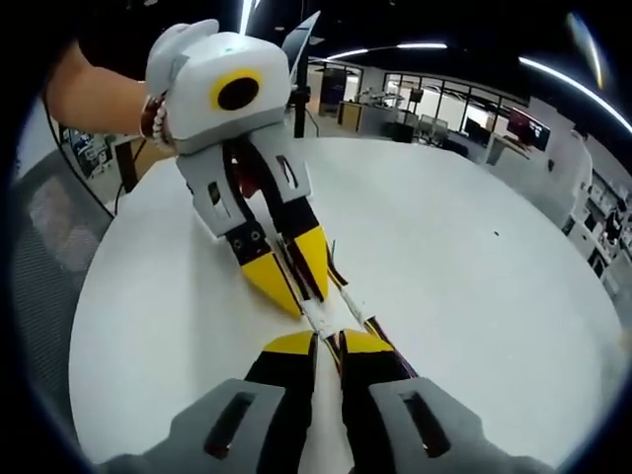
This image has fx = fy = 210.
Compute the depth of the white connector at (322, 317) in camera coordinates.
Approx. 0.14m.
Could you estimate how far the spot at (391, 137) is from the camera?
Approx. 4.38m.
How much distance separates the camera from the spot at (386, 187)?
Approx. 0.33m.
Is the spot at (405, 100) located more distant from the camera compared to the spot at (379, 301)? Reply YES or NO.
YES.
